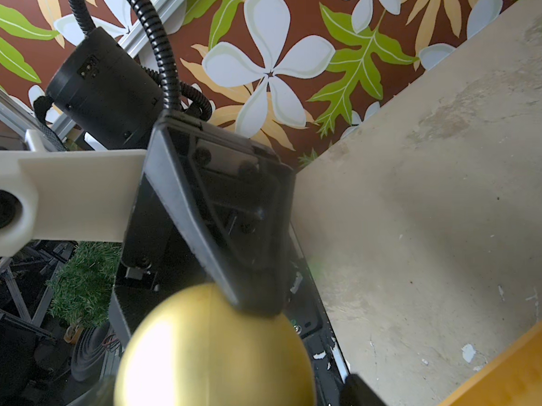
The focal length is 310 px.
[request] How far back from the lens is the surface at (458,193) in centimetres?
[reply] 47.3 centimetres
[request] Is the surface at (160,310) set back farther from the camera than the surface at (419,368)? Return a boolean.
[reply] false
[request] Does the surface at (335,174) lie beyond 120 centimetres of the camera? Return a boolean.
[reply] false
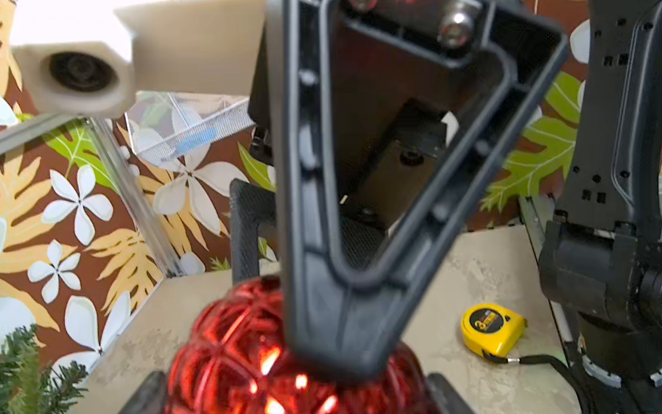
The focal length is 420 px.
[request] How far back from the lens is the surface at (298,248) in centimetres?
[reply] 6.9 centimetres
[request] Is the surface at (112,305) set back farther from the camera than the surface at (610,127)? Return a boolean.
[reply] true
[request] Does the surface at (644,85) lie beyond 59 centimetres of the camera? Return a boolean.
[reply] false
